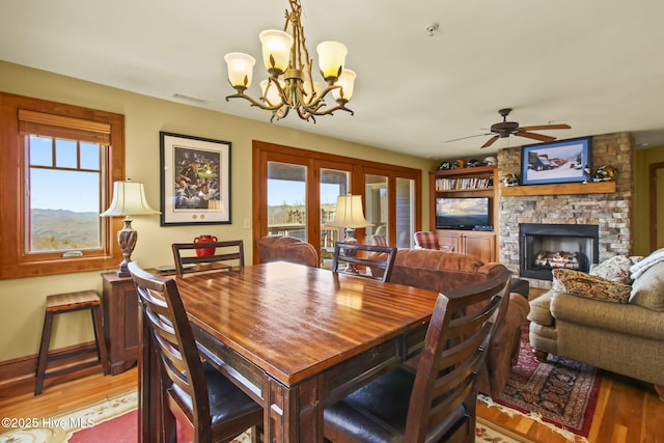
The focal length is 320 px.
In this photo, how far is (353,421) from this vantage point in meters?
1.08

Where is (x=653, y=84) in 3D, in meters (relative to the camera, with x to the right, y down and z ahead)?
(2.88, -1.23, 2.84)

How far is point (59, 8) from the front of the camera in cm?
176

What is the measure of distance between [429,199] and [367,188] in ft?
6.30

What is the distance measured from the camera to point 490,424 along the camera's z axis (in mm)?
1867

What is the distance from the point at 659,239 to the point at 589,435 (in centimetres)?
571

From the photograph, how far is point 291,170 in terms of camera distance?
4336 mm

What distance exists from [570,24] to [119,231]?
3514mm

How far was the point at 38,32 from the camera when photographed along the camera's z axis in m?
1.99

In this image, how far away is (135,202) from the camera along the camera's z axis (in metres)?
2.66

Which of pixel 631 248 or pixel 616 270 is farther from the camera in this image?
pixel 631 248

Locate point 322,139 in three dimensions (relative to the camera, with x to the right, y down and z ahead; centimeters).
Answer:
(-15, -121, 468)

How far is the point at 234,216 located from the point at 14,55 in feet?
7.05

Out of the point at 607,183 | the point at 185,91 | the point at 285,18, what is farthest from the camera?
the point at 607,183

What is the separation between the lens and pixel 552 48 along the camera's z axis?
2199 mm

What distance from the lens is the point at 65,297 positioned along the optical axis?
2521 millimetres

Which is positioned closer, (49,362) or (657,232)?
(49,362)

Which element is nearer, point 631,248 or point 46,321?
point 46,321

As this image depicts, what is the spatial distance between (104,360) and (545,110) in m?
4.90

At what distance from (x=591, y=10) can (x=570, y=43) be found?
363 millimetres

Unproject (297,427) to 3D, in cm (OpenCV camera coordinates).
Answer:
(-8, 50, 76)

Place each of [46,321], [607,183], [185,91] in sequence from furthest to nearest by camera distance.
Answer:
1. [607,183]
2. [185,91]
3. [46,321]

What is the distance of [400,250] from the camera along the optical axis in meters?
2.33
